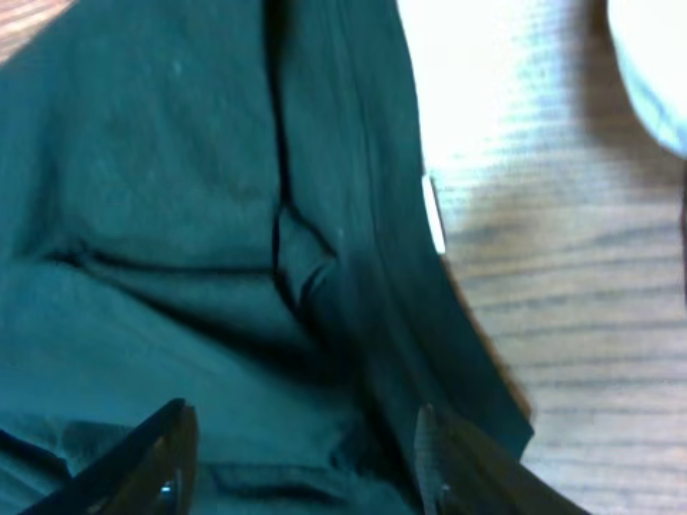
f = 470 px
Question: What depth would a depth sensor at the camera report for the spot at x=136, y=103?
A: 10.3 centimeters
B: 17.8 centimeters
Answer: B

Question: Estimate how far from the lens the spot at x=576, y=96 is.
A: 15.0 centimeters
B: 27.7 centimeters
Answer: A

Question: Guess how far the spot at x=100, y=119 is from the lens.
A: 6.1 centimeters
B: 31.5 centimeters
C: 18.3 centimeters
D: 10.6 centimeters
Answer: C

